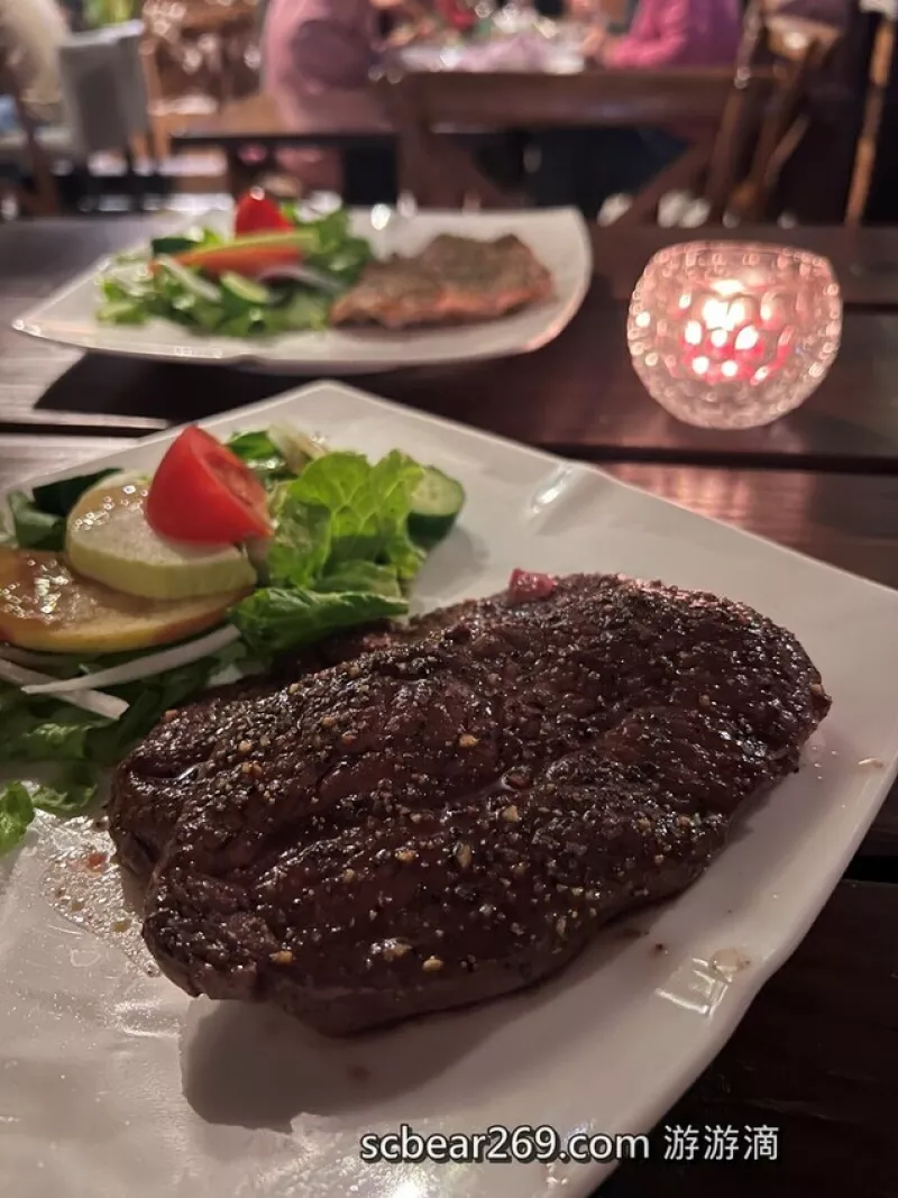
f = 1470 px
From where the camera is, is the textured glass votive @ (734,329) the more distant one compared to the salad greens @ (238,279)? No
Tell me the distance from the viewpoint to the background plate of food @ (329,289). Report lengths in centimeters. It's roughly 70.5 cm from the lens.
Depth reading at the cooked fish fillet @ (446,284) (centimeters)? I'd say 67.9 cm.
